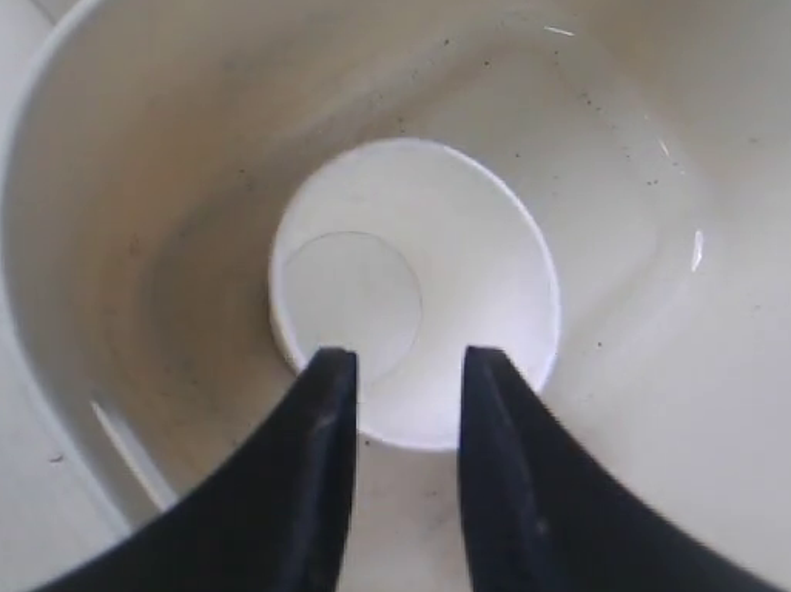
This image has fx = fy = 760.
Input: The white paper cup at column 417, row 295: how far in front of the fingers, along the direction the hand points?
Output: Still 12.6 centimetres.
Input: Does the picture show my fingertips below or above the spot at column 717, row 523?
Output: In the picture, the fingertips are above the spot at column 717, row 523.
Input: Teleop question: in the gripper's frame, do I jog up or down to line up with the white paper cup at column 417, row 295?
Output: It's down.
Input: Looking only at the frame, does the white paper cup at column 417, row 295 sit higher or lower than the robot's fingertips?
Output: The white paper cup at column 417, row 295 is higher in the frame.
